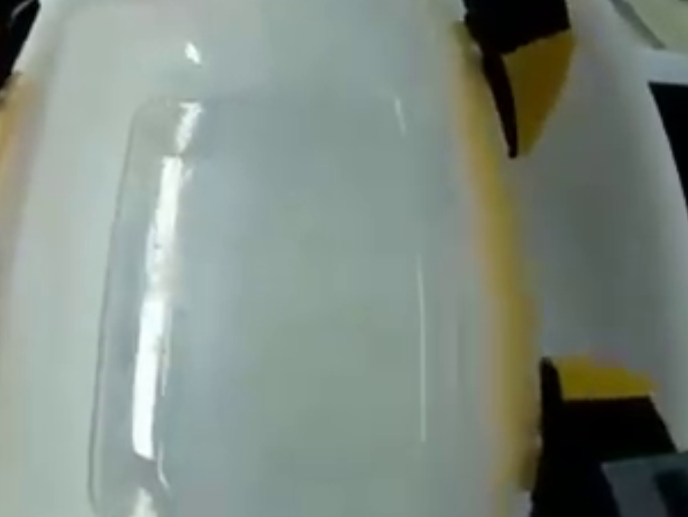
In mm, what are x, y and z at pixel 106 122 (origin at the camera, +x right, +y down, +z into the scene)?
(-112, -62, 202)

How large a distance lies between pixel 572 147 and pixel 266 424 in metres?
0.170

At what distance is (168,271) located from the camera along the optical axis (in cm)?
18.3

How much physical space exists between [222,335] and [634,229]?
0.178 m

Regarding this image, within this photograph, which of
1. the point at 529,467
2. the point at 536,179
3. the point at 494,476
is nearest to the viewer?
the point at 529,467

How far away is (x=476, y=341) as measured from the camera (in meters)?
0.177

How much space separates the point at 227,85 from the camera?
207 millimetres

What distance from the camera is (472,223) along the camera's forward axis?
7.43 inches

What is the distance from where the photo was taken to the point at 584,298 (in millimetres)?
180

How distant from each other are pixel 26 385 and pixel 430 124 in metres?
0.206

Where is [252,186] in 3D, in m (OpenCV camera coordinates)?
(-0.037, -0.029, 0.194)

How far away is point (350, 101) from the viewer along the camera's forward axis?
205 mm

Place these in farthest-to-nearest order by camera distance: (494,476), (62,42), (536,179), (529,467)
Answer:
(62,42)
(536,179)
(494,476)
(529,467)

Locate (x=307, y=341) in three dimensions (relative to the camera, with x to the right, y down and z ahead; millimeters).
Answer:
(-13, 31, 177)

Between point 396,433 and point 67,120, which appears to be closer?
point 396,433

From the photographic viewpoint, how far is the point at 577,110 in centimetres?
20.3

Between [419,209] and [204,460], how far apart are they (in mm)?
126

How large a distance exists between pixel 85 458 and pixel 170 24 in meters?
0.216

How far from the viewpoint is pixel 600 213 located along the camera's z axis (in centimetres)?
19.0

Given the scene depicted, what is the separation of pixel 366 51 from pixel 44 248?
17.5cm

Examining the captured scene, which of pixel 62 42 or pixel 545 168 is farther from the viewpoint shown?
pixel 62 42

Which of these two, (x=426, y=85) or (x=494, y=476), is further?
(x=426, y=85)

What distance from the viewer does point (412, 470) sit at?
164 millimetres
